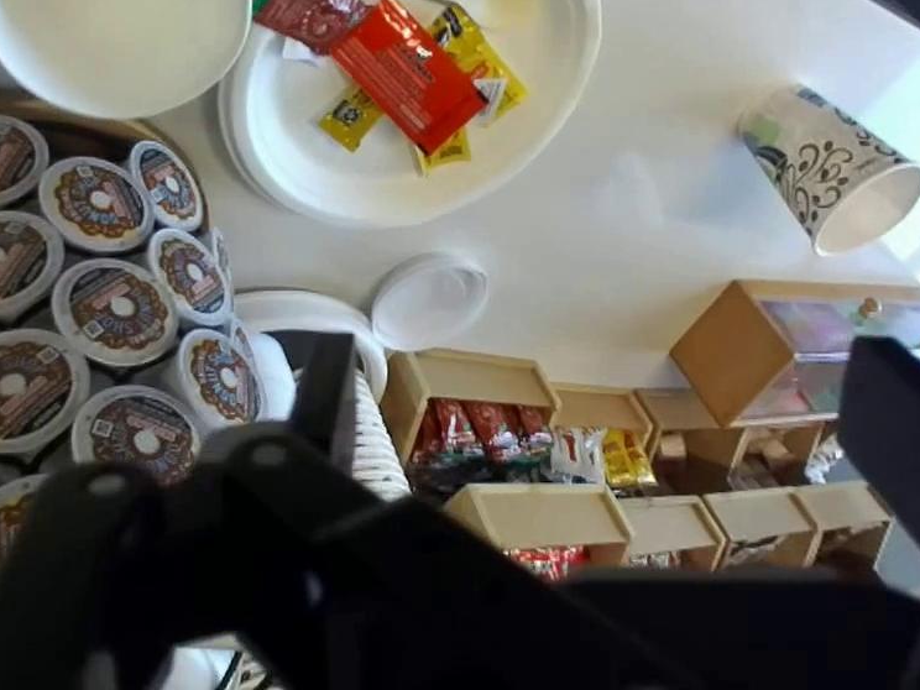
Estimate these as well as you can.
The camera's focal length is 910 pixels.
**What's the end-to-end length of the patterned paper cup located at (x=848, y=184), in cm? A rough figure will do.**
I make the patterned paper cup located at (x=848, y=184) about 12 cm.

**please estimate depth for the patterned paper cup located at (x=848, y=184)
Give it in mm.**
Somewhere near 590 mm.

